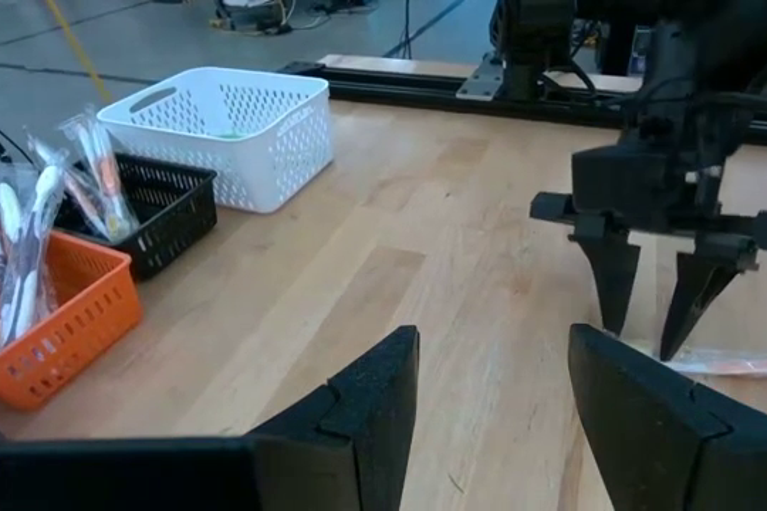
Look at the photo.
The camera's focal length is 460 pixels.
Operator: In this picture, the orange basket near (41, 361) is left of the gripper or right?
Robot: Left.
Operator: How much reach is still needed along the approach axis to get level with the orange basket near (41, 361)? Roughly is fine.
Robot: Approximately 15 cm.
